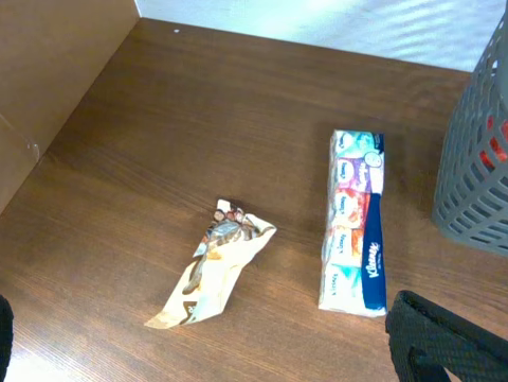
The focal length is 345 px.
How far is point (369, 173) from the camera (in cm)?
48.7
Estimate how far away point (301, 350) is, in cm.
45.5
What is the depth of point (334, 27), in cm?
64.8
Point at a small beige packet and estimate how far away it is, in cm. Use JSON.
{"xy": [214, 261], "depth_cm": 46.4}
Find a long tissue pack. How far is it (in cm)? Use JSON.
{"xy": [353, 224], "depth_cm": 46.1}
